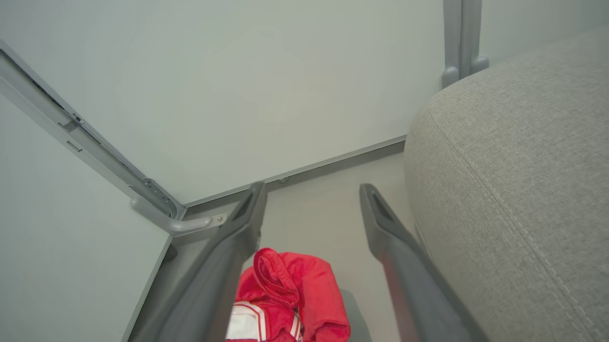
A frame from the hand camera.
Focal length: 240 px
Estimate depth: the point at (526, 37). Report lengths in cm. Just the number. -> 49.9
Estimate depth: the point at (332, 140). Report lengths in cm. Just the number. -> 68.3
Estimate depth: the point at (204, 65). Report lengths in cm. Just the number. -> 54.5
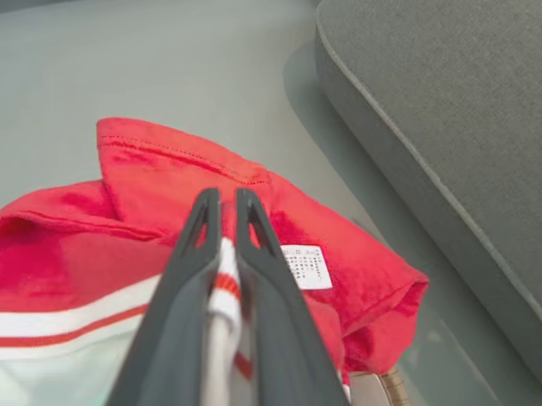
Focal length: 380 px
Estimate depth: the point at (269, 186). Report lengths in cm. Just the number. -> 22.9
Estimate depth: the point at (63, 27). Report lengths in cm. Just the number. -> 43.5
Estimate depth: the point at (519, 53). Report lengths in cm. Just the number. -> 28.9
